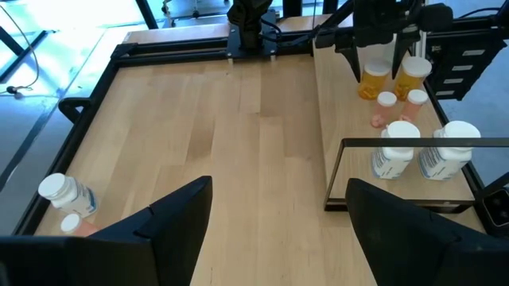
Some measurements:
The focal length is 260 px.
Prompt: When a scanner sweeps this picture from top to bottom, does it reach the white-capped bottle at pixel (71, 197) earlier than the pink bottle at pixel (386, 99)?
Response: No

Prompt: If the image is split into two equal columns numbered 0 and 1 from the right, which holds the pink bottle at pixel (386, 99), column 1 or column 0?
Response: Column 0

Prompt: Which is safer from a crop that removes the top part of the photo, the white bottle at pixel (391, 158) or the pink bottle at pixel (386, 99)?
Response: The white bottle

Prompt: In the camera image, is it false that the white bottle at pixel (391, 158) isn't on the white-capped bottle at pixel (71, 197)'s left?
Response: No

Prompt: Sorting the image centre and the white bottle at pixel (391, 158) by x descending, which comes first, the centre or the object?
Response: The object

